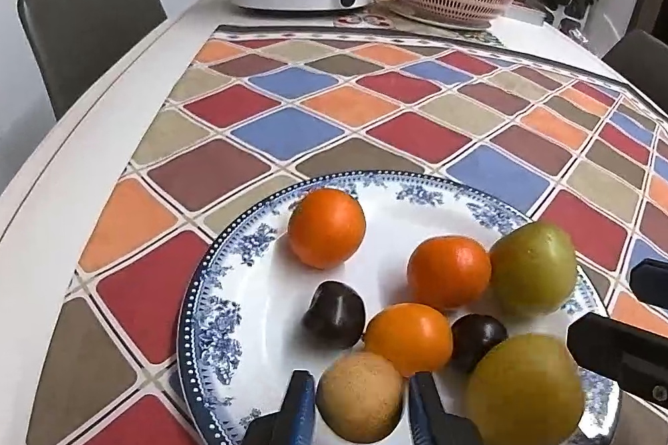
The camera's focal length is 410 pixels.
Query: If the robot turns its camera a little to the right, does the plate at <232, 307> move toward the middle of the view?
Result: no
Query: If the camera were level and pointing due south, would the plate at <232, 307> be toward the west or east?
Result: east
